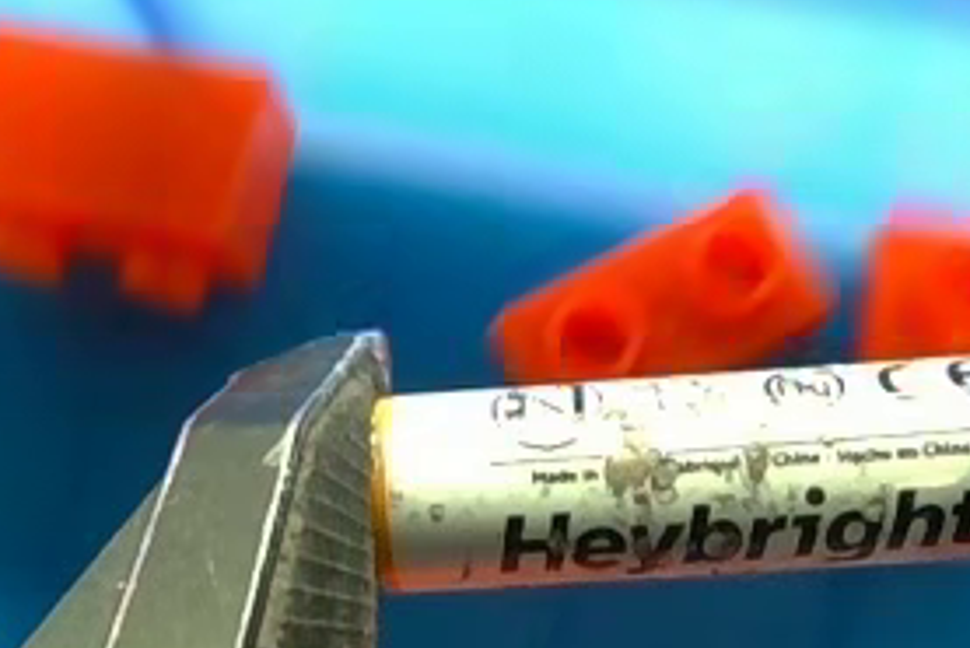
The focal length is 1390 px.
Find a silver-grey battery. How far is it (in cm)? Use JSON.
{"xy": [859, 464], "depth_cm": 9.4}
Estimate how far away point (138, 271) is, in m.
0.149
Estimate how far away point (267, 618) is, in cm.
6.7
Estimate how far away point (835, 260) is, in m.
0.146
